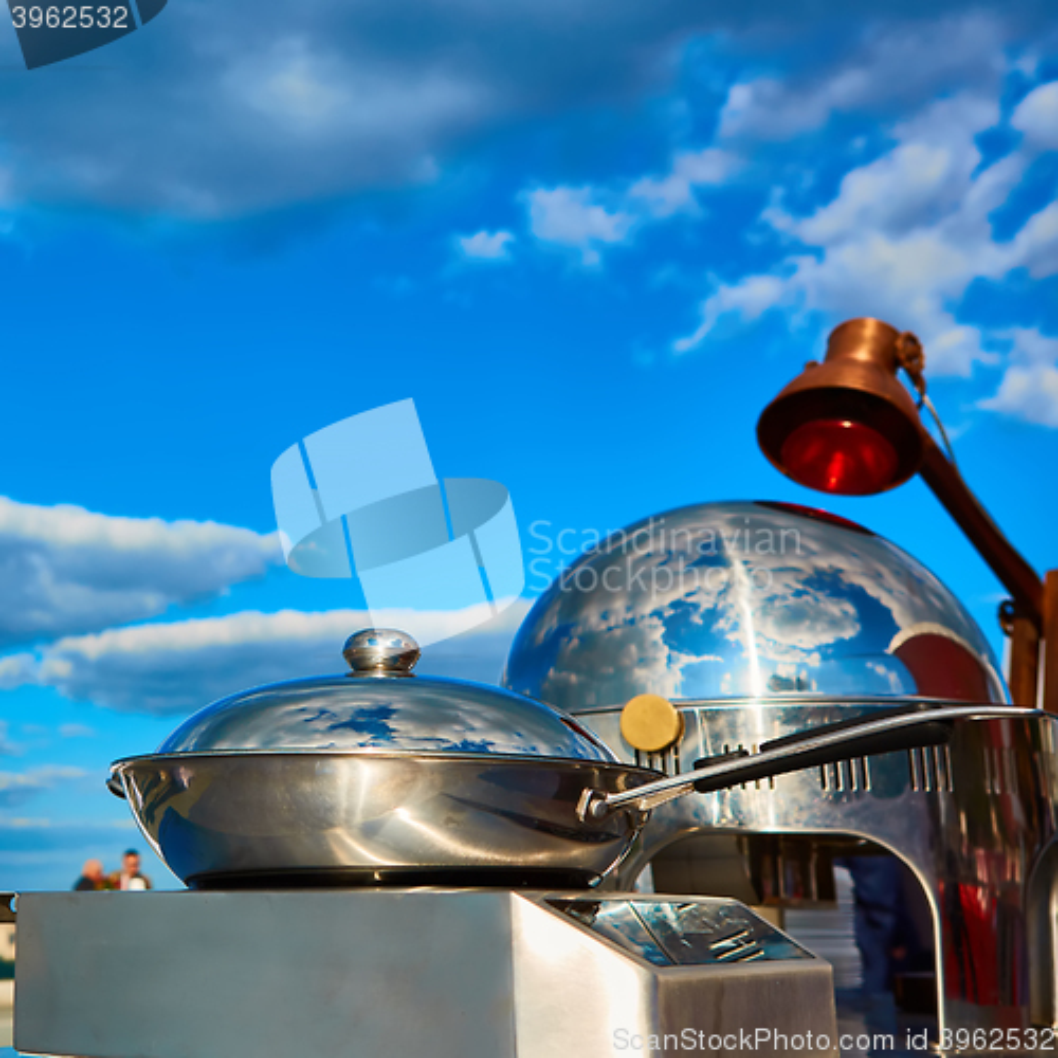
[request] What does the stainless steel wok measure lengthwise?
Options: 3.3 feet | 6.4 feet | 1.7 feet | 12.5 feet
[reply] 1.7 feet
[request] Before I pick it up, is the copper lamp shade wider than 0.4 feet?
Options: No | Yes
[reply] Yes
[request] Would the lamp arm go between two walls 0.05 feet apart?
Options: No | Yes
[reply] No
[request] Find the real distance, not the image one, between the stainless steel wok at (426, 783) and the lamp arm at (982, 532).
Options: 15.4 feet | 7.4 feet | 1.7 feet | 3.6 feet
[reply] 3.6 feet
